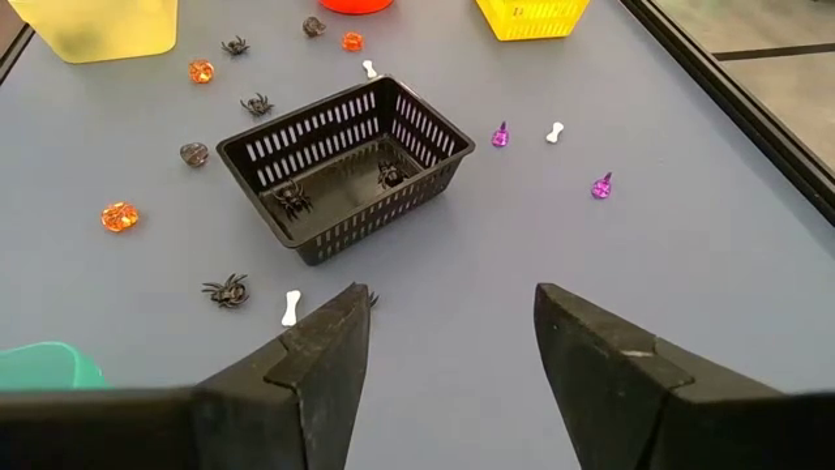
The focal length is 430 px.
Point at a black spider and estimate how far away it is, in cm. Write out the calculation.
Pixel: (230, 295)
Opposite edges: (205, 292), (245, 289)
Span in pixels = √((245 − 205)² + (292 − 289)²) = 40 px
Physical span ≈ 2.9 cm
Distance = focal length × physical span / span in pixels = 430 × 2.9 / 40 = 31.2 cm
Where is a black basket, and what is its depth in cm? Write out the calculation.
Pixel: (322, 149)
Opposite edges: (319, 101), (389, 222)
Span in pixels = √((389 − 319)² + (222 − 101)²) = 140 px
Physical span ≈ 11.0 cm
Distance = focal length × physical span / span in pixels = 430 × 11.0 / 140 = 33.8 cm
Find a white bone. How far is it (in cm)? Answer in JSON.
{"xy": [294, 295], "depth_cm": 28.9}
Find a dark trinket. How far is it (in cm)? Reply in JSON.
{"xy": [256, 105], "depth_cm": 40.6}
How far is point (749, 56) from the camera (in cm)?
205.1
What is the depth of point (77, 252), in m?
0.307
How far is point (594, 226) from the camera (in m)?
0.340
